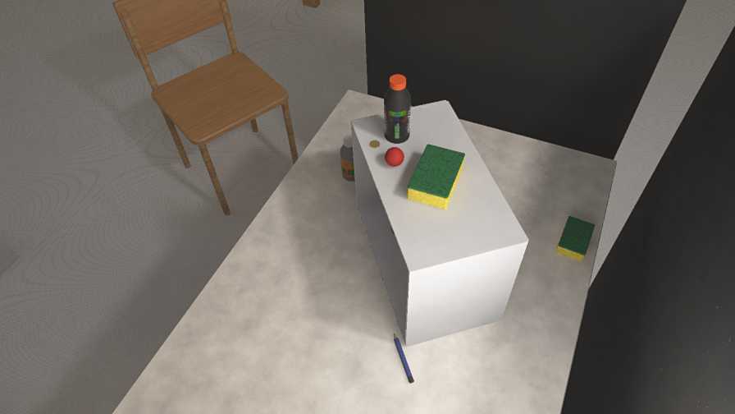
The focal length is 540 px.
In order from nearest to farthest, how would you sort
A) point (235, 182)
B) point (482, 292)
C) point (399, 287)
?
point (482, 292) → point (399, 287) → point (235, 182)

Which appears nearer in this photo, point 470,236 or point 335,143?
point 470,236

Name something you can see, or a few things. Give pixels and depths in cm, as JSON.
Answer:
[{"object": "sponge", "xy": [575, 238], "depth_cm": 122.2}, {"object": "pencil", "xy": [403, 360], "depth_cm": 107.7}, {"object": "ball", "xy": [394, 156], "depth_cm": 100.8}, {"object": "bottle", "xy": [397, 111], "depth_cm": 101.0}]

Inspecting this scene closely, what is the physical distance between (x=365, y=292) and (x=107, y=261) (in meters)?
1.52

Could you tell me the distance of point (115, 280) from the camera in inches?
86.39

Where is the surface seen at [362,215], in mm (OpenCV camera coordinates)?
(-13, 21, 1317)

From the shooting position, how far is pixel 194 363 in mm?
1097

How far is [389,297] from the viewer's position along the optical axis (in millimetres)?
1172

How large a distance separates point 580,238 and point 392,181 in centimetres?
49.8

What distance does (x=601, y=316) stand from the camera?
57.49 inches

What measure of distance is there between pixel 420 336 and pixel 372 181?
15.19 inches

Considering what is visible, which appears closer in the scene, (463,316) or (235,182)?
(463,316)

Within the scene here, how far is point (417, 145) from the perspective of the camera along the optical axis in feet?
3.51

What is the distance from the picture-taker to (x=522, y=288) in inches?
46.53

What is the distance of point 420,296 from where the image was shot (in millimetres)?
959

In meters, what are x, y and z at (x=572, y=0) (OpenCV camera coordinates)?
(0.501, -0.503, 1.316)

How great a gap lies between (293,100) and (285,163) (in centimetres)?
46.5

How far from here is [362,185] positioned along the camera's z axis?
50.32 inches
